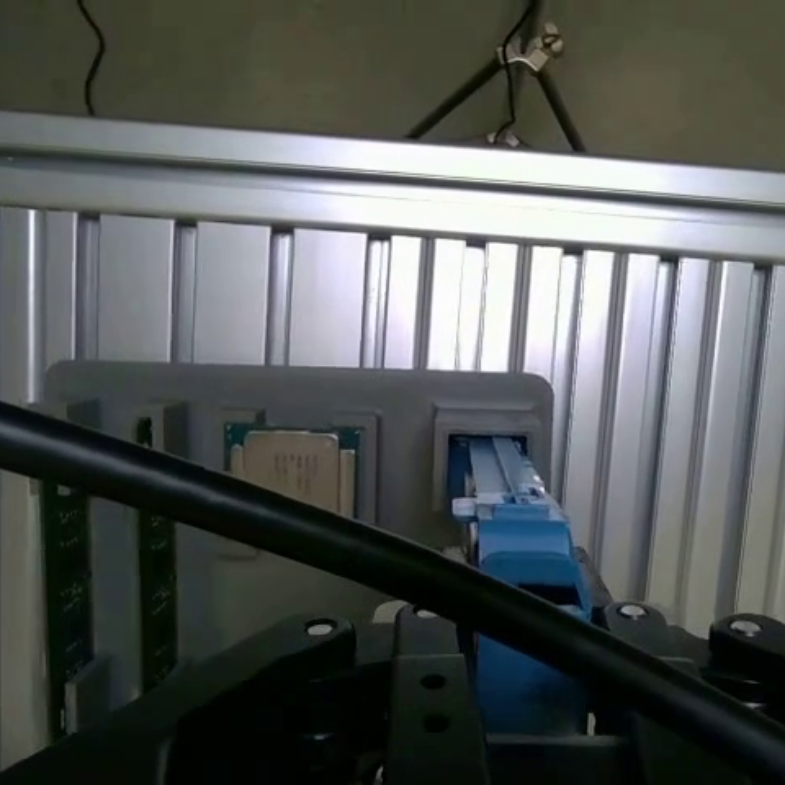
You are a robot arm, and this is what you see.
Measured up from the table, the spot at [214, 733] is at nineteen centimetres.
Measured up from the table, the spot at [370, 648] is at seventeen centimetres.
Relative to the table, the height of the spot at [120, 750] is twenty centimetres.
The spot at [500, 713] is seventeen centimetres above the table.
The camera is twenty-seven centimetres above the table.
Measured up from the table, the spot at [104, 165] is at zero centimetres.
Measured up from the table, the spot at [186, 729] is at twenty centimetres.
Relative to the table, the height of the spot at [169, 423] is two centimetres.
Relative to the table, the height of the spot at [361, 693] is seventeen centimetres.
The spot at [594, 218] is zero centimetres above the table.
